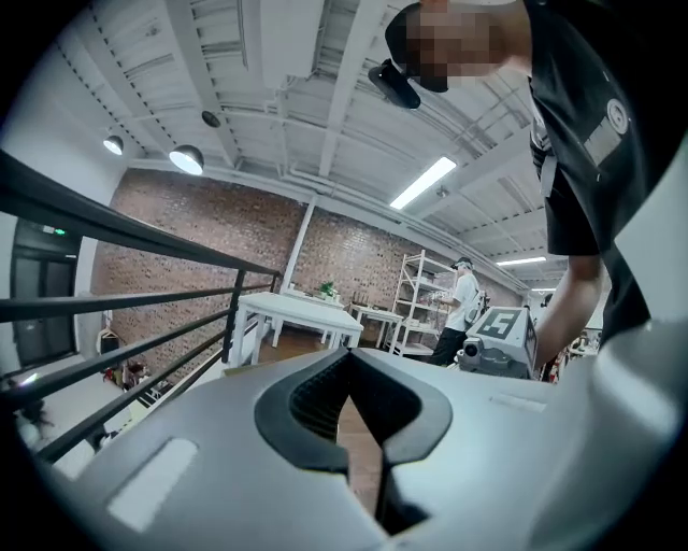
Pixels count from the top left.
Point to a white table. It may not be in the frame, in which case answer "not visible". (296,313)
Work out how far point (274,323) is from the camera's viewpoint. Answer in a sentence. The depth of point (274,323) is 2.46 metres.
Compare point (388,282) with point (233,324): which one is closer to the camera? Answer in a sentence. Depth-wise, of point (388,282) and point (233,324), the nearer is point (233,324).
